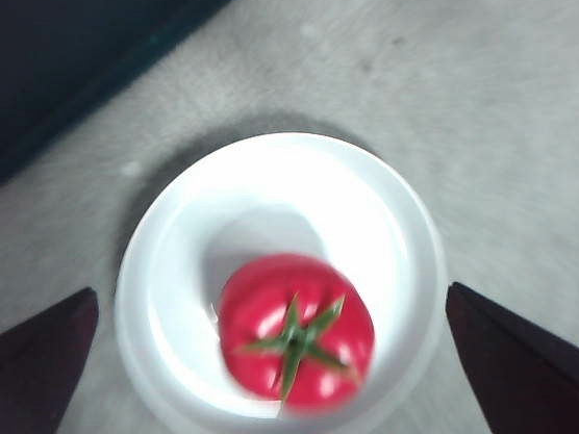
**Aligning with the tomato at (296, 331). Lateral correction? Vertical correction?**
right 0.9 cm, down 7.2 cm

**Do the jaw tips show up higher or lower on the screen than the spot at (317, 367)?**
higher

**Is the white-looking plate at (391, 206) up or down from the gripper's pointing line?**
down

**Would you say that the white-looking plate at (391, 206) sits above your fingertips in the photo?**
yes

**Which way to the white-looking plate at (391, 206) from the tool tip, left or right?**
right

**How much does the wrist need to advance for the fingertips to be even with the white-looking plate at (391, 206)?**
around 15.3 cm

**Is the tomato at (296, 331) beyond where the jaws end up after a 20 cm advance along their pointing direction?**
no

